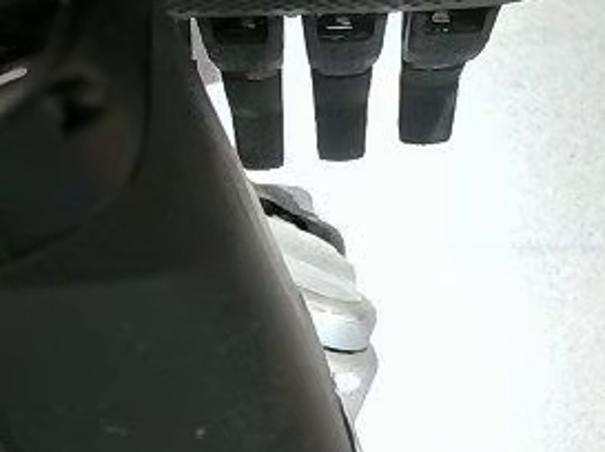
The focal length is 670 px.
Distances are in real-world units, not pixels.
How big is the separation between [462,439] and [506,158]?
0.876 ft

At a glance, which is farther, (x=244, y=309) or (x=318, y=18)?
(x=318, y=18)

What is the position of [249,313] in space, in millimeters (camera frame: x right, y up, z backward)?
(-6, -9, -69)

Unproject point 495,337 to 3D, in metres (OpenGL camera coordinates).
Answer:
(0.180, -0.105, -0.623)

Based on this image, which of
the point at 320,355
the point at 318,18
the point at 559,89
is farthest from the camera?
the point at 559,89

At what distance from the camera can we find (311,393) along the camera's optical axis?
0.268 ft

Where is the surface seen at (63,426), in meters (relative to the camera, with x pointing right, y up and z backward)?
(-0.025, -0.021, -0.068)

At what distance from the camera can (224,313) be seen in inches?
2.61

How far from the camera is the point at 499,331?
0.623m

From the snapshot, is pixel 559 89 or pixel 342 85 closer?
pixel 342 85

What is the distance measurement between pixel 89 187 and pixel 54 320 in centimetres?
1.4

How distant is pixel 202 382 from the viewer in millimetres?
69

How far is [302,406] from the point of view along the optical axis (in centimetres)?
8.0

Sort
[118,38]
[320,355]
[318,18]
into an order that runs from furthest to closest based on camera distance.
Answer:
[318,18]
[320,355]
[118,38]

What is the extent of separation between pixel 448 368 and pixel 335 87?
498 millimetres

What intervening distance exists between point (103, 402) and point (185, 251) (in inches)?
0.77

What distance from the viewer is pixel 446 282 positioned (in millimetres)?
633

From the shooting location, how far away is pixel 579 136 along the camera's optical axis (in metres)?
0.637

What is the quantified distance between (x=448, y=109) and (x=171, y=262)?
13.1 cm

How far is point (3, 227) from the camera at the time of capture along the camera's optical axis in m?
0.054

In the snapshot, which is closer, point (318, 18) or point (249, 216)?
point (249, 216)

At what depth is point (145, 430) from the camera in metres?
0.071
